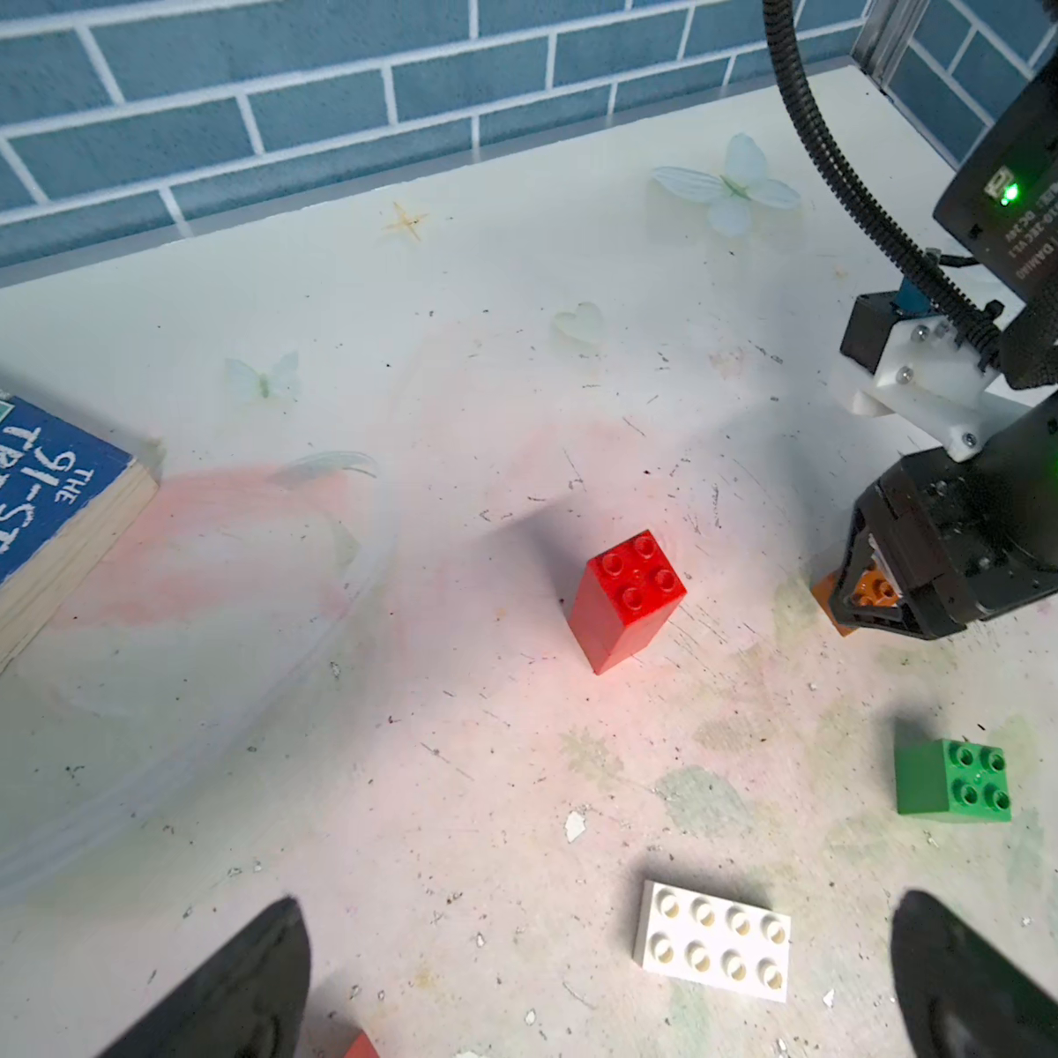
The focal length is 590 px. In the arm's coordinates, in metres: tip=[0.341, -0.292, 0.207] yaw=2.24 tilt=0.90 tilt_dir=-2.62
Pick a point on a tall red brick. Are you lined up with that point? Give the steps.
Tall red brick: at (626, 601)
Going straight down, the gripper lands at: (525, 868)
Offset right in the image ≈ 0.031 m
Offset up in the image ≈ 0.092 m
Image right, in the arm's axes = (cos(yaw), sin(yaw)) = (cos(2.24), sin(2.24)) = (-0.620, 0.784)
Image up, in the arm's axes = (-sin(yaw), cos(yaw)) = (-0.784, -0.620)
Move = offset right × image right + offset up × image up = 0.031 × (-0.620, 0.784) + 0.092 × (-0.784, -0.620) = (-0.091, -0.033) m
Target = tip + move = (0.341, -0.292) + (-0.091, -0.033) = (0.250, -0.325) m
Distance to move = √((-0.091)² + (-0.033)²) = 0.097 m
Lined up (within 0.02 m)? 0.097 ≥ 0.02, so no
